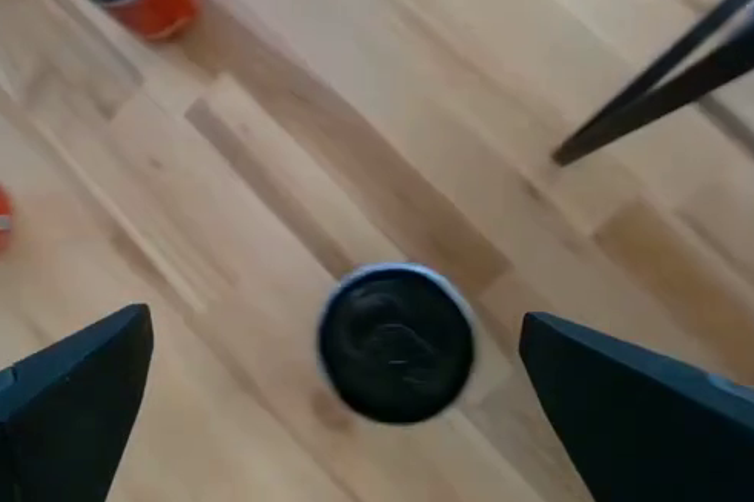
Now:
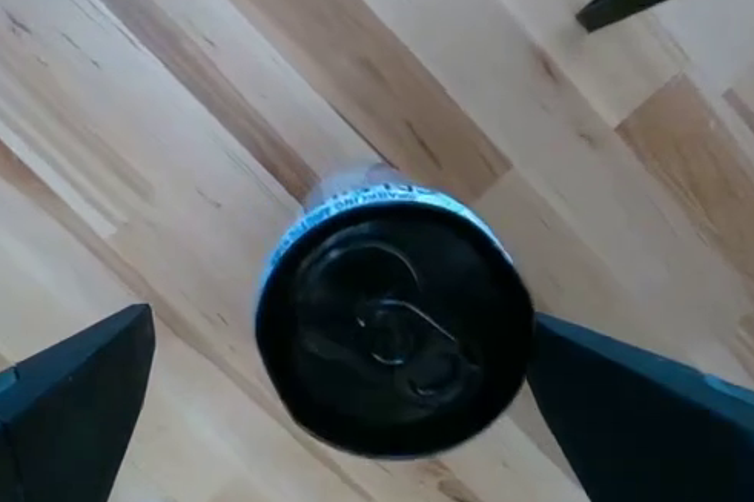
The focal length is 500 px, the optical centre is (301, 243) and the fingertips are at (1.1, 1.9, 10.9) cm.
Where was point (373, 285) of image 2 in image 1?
[383, 318]
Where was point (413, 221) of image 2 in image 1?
[410, 283]
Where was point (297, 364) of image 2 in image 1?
[339, 367]
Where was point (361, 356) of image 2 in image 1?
[376, 359]
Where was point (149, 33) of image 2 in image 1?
[245, 169]
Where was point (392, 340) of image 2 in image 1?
[394, 348]
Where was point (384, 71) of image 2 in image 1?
[413, 199]
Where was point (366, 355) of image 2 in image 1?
[379, 358]
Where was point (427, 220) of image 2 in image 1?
[418, 283]
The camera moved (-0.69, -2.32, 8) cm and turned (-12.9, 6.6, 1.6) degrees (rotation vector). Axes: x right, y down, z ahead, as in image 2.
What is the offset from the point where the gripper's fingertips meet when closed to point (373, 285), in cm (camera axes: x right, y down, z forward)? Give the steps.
In image 1: (383, 318)
Lens distortion: small
Without the rotation = (383, 318) rotated by (12.9, -6.6, -1.6) degrees = (325, 203)
Parallax in y = 203 - 285 = -82 px
Pixels from centre = 203 - 243 = -40 px
Depth = (focal length · move down - pixels from centre · move ahead) / parallax = (500 · (-2.32) - (-40) · 8) / (-82) = (-1160 - (-320)) / (-82) = -840 / (-82) = 10.2 cm
Right of the camera = (x - centre x) · depth / focal length = (373 - 301) · 10.2 / 500 = 1.5 cm
Down from the camera = (y - centre y) · depth / focal length = (285 - 243) · 10.2 / 500 = 0.9 cm
From the fingertips = (right, down, depth) - fingertips = (1.5, 0.9, 10.2) - (1.1, 1.9, 10.9) = (0.4, -1.0, -0.7) cm
Between the fingers? maybe
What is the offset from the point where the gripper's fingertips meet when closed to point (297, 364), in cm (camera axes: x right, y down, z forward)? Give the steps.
In image 1: (339, 367)
Lens distortion: small
Without the rotation = (339, 367) rotated by (12.9, -6.6, -1.6) degrees = (283, 251)
Parallax in y = 251 - 364 = -113 px
Pixels from centre = 251 - 243 = 8 px
Depth = (focal length · move down - pixels from centre · move ahead) / parallax = (500 · (-2.32) - 8 · 8) / (-113) = (-1160 - 64) / (-113) = -1224 / (-113) = 10.8 cm
Right of the camera = (x - centre x) · depth / focal length = (297 - 301) · 10.8 / 500 = -0.1 cm
Down from the camera = (y - centre y) · depth / focal length = (364 - 243) · 10.8 / 500 = 2.6 cm
From the fingertips = (right, down, depth) - fingertips = (-0.1, 2.6, 10.8) - (1.1, 1.9, 10.9) = (-1.2, 0.7, -0.1) cm
Between the fingers? yes
